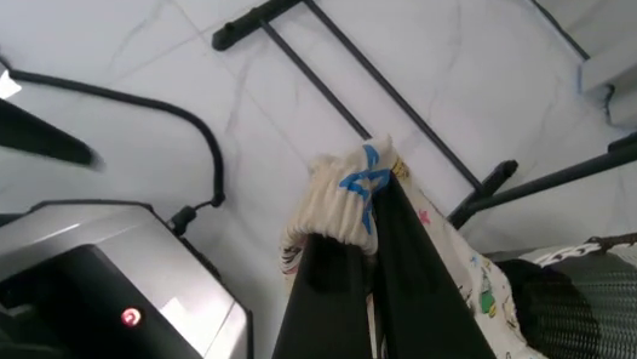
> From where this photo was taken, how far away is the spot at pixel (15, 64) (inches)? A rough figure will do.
approx. 34 inches
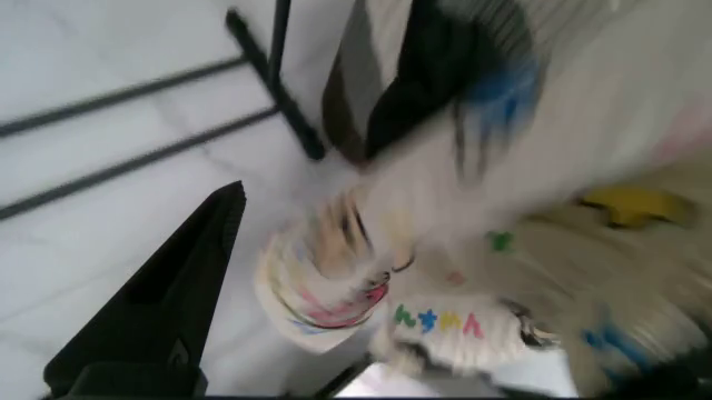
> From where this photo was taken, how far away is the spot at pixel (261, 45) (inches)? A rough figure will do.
approx. 34 inches
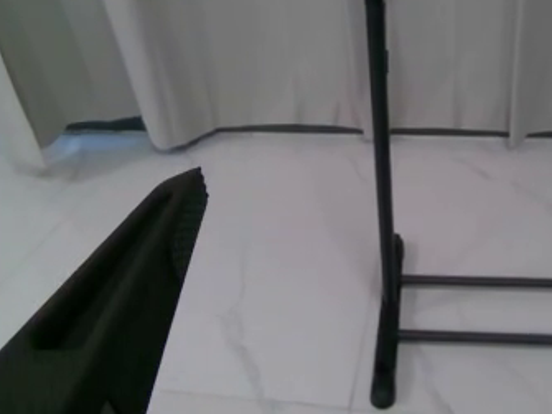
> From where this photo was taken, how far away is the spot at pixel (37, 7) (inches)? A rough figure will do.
approx. 60 inches
